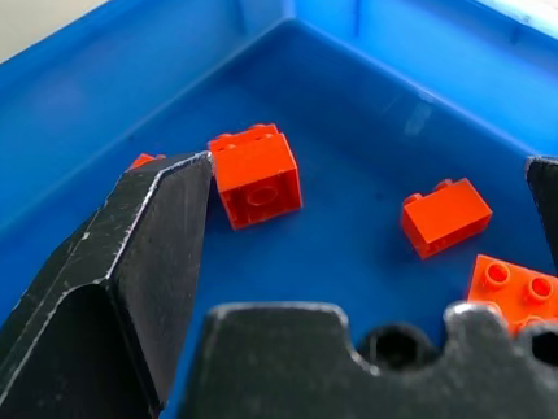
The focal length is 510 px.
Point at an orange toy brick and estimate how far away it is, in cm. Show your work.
Pixel: (440, 218)
Endpoints: (406, 233), (479, 196)
Span in the image = √((479 − 406)² + (233 − 196)²) = 82 px
Real span ≈ 3.2 cm
Distance = focal length × real span ÷ span in the image = 510 × 3.2 ÷ 82 = 19.9 cm
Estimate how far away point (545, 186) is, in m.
0.10
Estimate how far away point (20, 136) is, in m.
0.20
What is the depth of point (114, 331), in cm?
6.2
